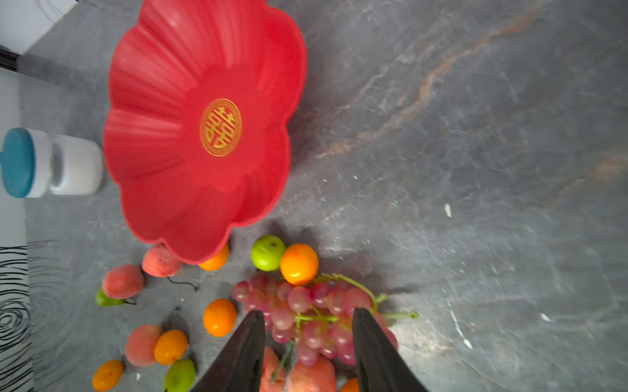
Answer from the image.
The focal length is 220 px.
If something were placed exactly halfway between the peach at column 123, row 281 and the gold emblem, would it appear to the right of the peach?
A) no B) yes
B
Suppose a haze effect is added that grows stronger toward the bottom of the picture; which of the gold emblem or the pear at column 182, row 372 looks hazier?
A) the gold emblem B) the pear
B
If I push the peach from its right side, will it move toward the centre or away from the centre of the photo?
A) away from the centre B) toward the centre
A
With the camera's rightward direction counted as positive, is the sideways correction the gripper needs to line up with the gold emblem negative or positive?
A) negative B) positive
A
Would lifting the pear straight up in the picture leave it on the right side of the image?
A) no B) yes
A
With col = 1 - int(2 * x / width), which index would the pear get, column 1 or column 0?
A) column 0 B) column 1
B
